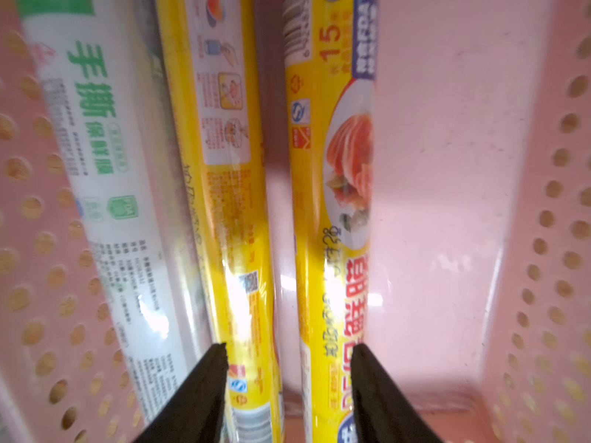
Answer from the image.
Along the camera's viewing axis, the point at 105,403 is 13 cm out.
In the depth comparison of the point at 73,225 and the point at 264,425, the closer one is the point at 73,225.
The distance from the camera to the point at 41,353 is 9 cm.
